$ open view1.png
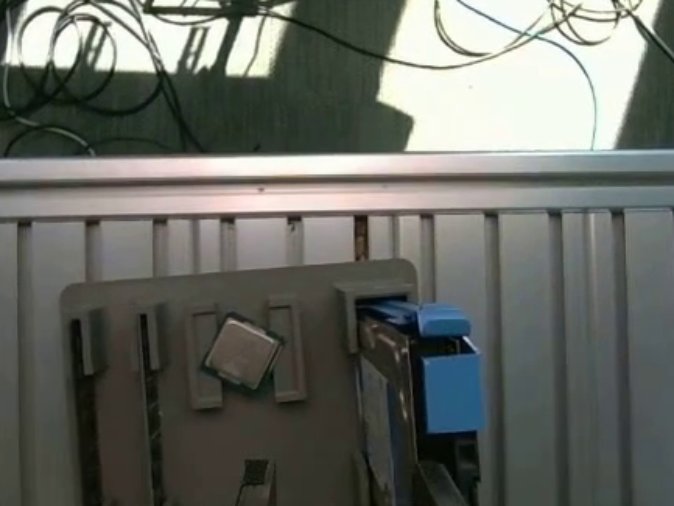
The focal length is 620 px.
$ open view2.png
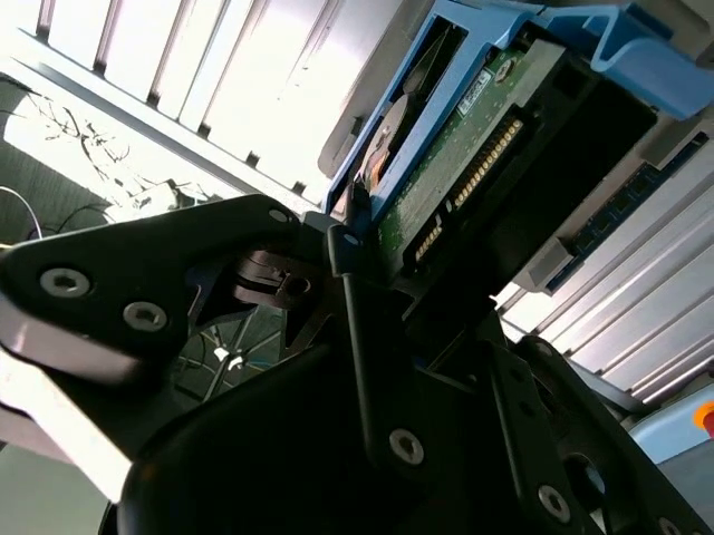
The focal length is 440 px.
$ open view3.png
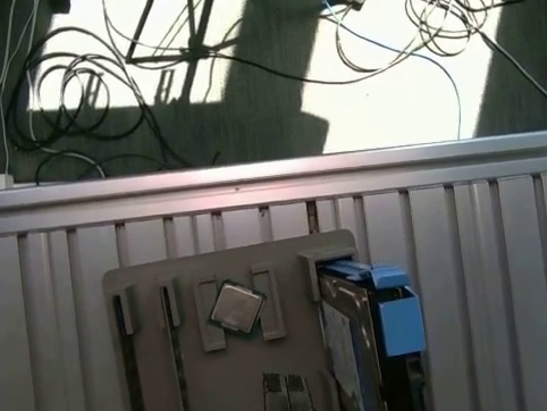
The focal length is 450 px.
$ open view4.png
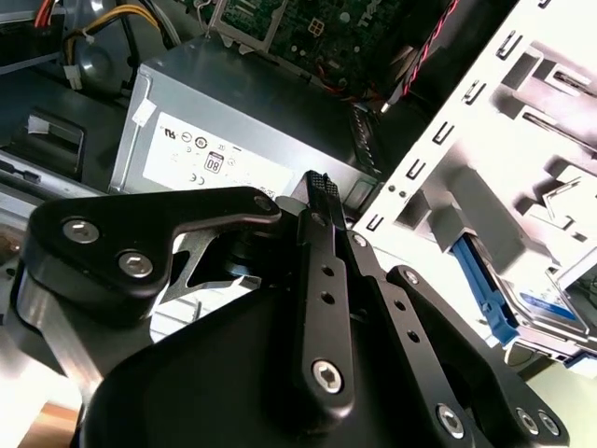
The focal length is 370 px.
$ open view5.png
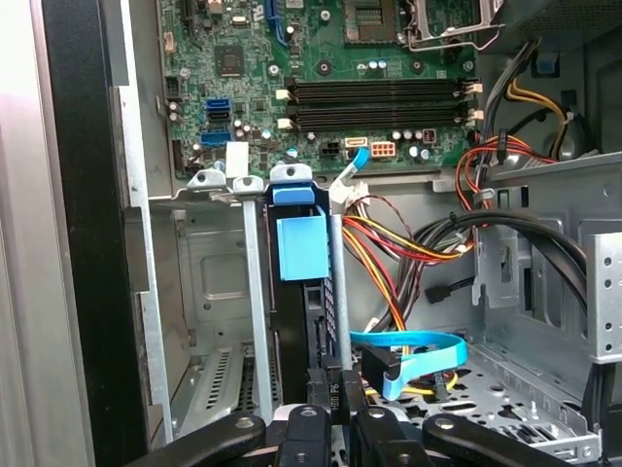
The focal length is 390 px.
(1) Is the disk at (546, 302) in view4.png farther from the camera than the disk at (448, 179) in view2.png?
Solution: yes
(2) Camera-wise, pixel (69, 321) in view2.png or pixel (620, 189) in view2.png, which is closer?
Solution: pixel (69, 321) in view2.png
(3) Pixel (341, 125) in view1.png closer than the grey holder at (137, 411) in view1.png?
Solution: no
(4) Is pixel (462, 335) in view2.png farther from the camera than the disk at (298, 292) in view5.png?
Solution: no
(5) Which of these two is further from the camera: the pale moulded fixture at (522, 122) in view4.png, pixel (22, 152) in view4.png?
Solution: pale moulded fixture at (522, 122) in view4.png
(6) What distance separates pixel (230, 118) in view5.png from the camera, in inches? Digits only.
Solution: 11.3
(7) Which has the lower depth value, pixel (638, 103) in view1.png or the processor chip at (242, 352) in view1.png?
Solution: processor chip at (242, 352) in view1.png
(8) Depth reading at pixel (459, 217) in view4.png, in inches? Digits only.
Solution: 14.7
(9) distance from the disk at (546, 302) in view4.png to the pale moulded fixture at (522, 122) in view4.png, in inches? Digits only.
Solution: 6.2
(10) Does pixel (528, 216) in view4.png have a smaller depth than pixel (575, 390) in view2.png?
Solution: no
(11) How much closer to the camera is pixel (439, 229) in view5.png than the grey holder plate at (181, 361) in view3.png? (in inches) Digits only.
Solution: 3.0
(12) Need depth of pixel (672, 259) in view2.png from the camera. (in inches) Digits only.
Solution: 13.4
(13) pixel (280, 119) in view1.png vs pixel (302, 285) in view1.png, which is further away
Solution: pixel (280, 119) in view1.png
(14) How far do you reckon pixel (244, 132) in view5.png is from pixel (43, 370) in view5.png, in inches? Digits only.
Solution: 9.7
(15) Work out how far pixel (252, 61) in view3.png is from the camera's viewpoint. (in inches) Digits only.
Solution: 49.2
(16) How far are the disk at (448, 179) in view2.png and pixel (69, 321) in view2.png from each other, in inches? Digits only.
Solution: 3.4
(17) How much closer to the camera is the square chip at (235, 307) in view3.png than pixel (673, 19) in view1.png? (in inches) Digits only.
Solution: 36.9
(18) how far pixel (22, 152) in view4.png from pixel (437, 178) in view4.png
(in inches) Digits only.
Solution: 13.6
